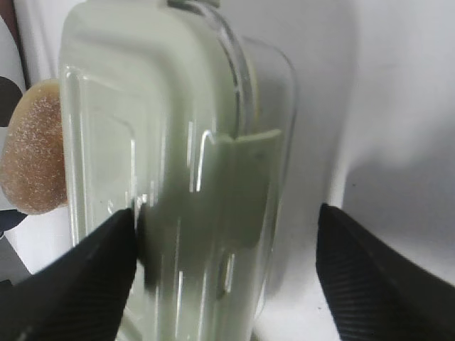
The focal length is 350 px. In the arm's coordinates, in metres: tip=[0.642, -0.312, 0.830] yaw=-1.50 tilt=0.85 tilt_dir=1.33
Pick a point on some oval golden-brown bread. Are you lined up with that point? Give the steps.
Oval golden-brown bread: pixel (32, 165)
Where the gripper would land, going straight down: (225, 230)
Error right in the image ≈ -0.177 m
Error up in the image ≈ -0.003 m
Image right, in the arm's axes = (cos(yaw), sin(yaw)) = (cos(-1.50), sin(-1.50)) = (0.071, -0.997)
Image up, in the arm's axes = (-sin(yaw), cos(yaw)) = (0.997, 0.071)
Move = error right × image right + error up × image up = -0.177 × (0.071, -0.997) + (-0.003) × (0.997, 0.071) = (-0.016, 0.176) m
Goal = tip + move = (0.642, -0.312) + (-0.016, 0.176) = (0.626, -0.136) m
Length of the move = √((-0.016)² + 0.176²) = 0.177 m
Lined up (within 0.02 m)? 0.177 ≥ 0.02, so no
